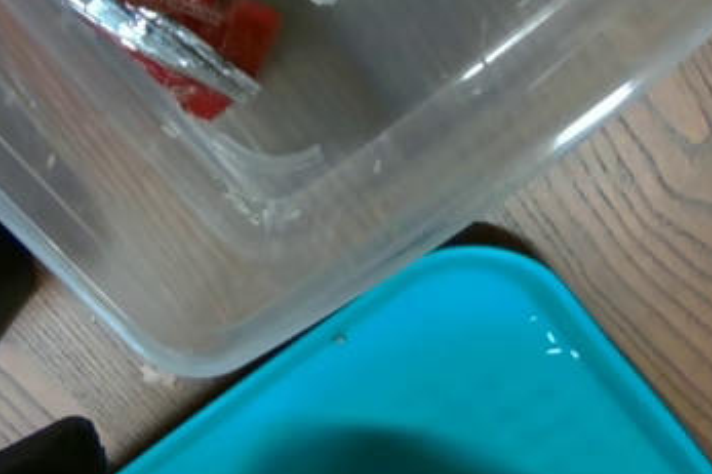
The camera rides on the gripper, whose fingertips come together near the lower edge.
| left or right from the gripper to the teal tray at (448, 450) | right |
